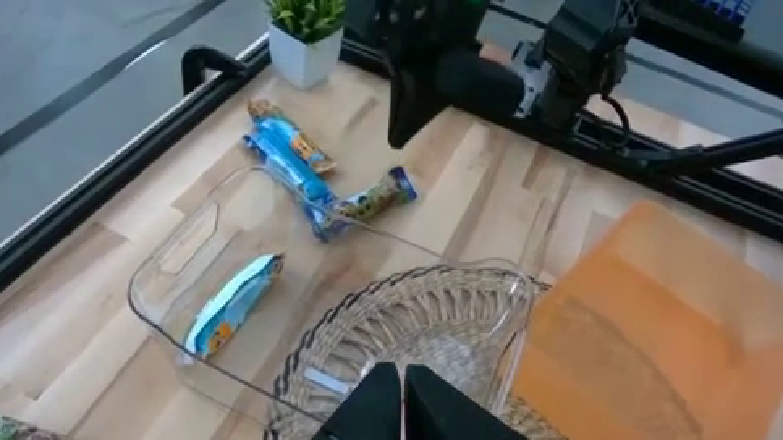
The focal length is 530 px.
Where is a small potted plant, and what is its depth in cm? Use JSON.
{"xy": [304, 36], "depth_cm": 59.6}
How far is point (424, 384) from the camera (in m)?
0.093
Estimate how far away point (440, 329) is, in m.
0.479
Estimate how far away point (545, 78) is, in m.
0.636
